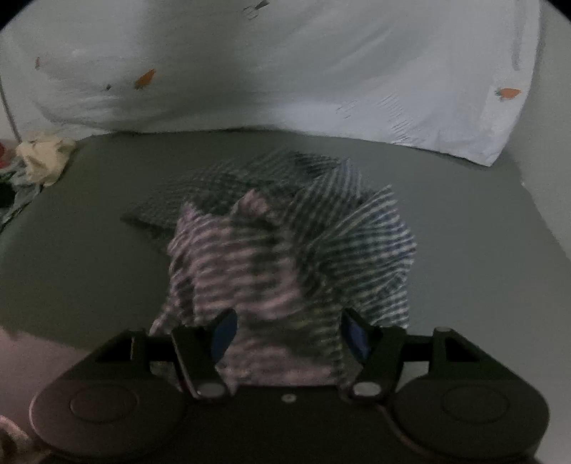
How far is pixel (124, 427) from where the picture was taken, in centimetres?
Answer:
3.6 cm
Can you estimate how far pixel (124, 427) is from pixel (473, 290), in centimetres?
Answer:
43.7 cm
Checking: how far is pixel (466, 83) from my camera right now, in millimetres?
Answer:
435 mm
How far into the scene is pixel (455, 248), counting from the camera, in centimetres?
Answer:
38.7 cm
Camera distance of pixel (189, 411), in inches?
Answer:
1.8 in
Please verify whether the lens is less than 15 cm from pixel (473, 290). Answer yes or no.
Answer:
No
